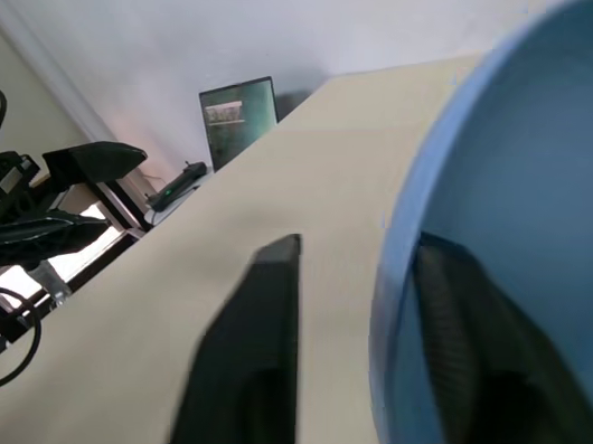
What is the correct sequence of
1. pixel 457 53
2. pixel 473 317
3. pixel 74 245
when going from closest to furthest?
1. pixel 473 317
2. pixel 74 245
3. pixel 457 53

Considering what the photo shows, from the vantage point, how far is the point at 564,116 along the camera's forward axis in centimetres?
13.9

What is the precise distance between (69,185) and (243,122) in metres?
0.654

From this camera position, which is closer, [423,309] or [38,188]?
[423,309]

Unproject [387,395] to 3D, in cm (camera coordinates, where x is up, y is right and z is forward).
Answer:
(-3.6, 1.9, 9.1)

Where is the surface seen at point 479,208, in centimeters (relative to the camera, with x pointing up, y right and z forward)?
(0.4, 5.4, 12.8)

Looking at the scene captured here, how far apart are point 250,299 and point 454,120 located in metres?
0.055

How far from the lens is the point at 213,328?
0.227 ft

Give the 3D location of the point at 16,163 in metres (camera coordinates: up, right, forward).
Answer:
(0.038, -0.183, 0.291)

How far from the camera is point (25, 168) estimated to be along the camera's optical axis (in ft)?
0.970

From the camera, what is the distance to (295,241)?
0.288ft

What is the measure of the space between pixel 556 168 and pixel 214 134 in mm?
950

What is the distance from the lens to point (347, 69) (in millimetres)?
771

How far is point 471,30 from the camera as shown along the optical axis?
0.575 metres

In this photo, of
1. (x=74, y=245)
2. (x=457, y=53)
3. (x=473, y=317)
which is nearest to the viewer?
(x=473, y=317)

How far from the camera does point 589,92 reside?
0.138 meters

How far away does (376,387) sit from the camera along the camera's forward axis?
9.2cm

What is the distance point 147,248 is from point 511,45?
587 mm

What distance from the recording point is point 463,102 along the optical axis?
9.1 cm

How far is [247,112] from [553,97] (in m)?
0.833

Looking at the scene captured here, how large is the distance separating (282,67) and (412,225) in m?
0.847

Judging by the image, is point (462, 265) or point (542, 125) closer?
point (462, 265)

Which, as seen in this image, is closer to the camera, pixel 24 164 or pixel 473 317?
pixel 473 317
